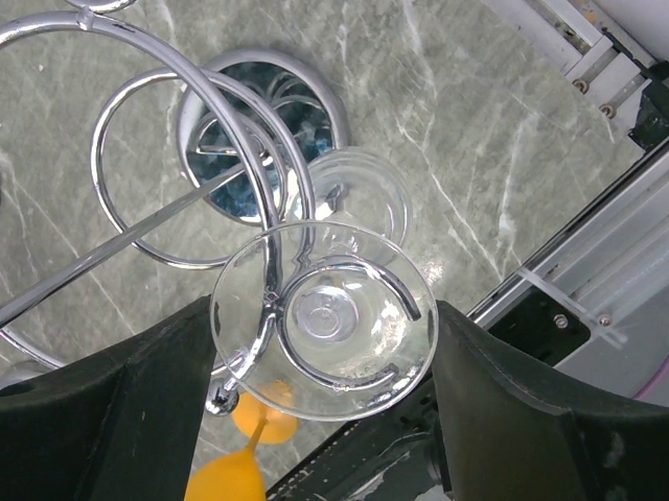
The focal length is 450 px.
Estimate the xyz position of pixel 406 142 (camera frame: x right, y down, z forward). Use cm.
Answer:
(5.9, -8.8, 36.9)

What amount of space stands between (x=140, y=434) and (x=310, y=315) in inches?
2.48

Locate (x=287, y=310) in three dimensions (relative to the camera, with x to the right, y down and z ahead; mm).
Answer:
(-14, 19, 141)

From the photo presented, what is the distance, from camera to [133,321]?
484 mm

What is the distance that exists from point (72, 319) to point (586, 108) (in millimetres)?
537

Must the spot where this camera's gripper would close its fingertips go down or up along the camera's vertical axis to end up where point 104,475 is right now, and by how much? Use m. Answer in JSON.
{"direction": "down", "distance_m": 0.018}

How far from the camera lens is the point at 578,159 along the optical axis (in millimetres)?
352

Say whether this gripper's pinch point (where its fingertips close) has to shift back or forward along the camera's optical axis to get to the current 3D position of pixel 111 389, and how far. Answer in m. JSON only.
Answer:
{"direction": "back", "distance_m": 0.073}

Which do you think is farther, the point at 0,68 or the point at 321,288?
the point at 0,68

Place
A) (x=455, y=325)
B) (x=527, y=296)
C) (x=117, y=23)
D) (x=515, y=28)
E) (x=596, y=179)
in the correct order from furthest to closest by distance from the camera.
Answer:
(x=527, y=296)
(x=596, y=179)
(x=515, y=28)
(x=117, y=23)
(x=455, y=325)

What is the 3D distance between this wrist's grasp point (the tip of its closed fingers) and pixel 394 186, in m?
0.251

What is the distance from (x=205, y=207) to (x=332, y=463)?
0.317 m

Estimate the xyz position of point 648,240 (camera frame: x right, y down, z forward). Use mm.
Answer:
(258, -8, 366)

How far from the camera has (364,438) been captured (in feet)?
1.602

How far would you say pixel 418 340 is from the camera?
0.136 meters

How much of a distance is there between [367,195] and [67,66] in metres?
0.284

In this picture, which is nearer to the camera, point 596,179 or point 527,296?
point 596,179

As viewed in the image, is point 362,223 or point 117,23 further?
point 362,223

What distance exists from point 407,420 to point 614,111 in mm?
339

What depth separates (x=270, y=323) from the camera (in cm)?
14.2

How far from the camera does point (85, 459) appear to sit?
68mm

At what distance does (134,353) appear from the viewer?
0.309 feet

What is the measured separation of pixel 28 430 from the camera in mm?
56

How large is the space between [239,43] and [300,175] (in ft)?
0.760

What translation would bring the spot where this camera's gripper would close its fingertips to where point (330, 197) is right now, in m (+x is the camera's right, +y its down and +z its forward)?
(0.001, -0.062, 0.228)

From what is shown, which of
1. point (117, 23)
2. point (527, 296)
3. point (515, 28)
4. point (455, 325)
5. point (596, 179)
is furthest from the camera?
point (527, 296)

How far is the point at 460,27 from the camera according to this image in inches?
13.11
